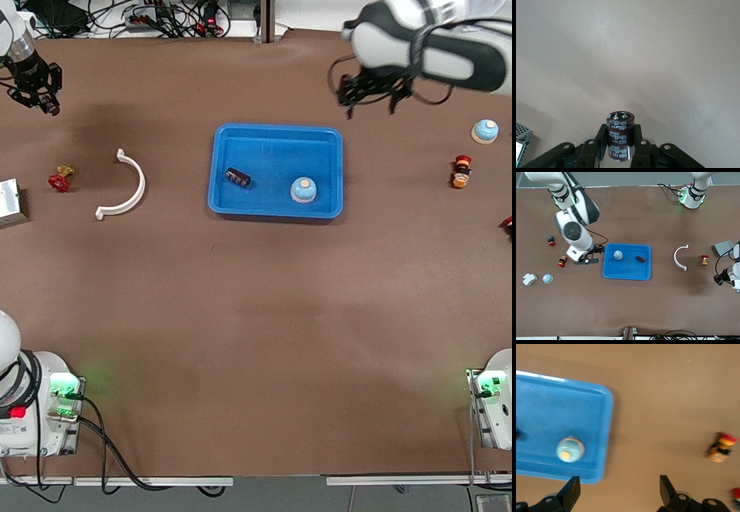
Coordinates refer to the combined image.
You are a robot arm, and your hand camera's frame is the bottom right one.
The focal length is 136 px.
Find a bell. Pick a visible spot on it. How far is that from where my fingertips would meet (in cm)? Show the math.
Where the fingertips would meet: at (619, 477), depth ≈ 16.4 cm
Bell: at (570, 450), depth ≈ 32.8 cm
Ahead = object depth - fingertip depth = 32.8 - 16.4 = 16.4 cm
Right of the fingertips ≈ -13.2 cm
Down from the fingertips ≈ -0.7 cm
Total distance = √(ahead² + right² + down²) = √(16.4² + (-13.2)² + (-0.7)²) = 21.1 cm
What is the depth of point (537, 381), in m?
0.314
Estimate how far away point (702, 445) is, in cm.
37.6
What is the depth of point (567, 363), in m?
0.317
